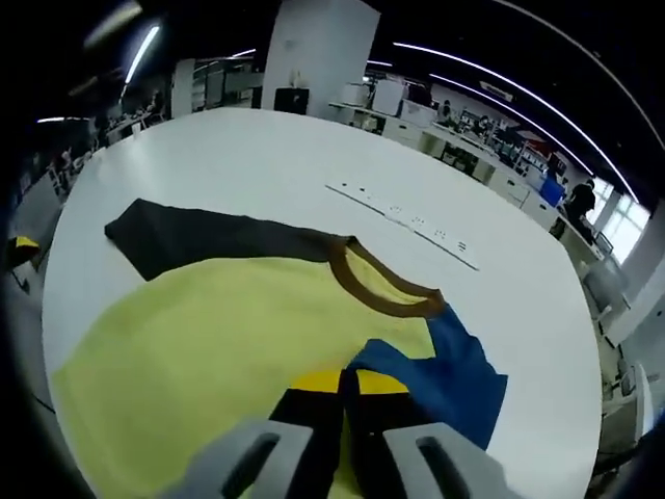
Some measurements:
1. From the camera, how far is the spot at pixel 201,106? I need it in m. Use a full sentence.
The camera's distance to the spot at pixel 201,106 comes out to 3.52 meters.
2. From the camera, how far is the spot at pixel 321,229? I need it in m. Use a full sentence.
The camera's distance to the spot at pixel 321,229 comes out to 0.28 meters.
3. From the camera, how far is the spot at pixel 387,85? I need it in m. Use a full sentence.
The camera's distance to the spot at pixel 387,85 comes out to 1.58 meters.
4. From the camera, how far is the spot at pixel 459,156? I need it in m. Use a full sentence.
The camera's distance to the spot at pixel 459,156 comes out to 3.61 meters.
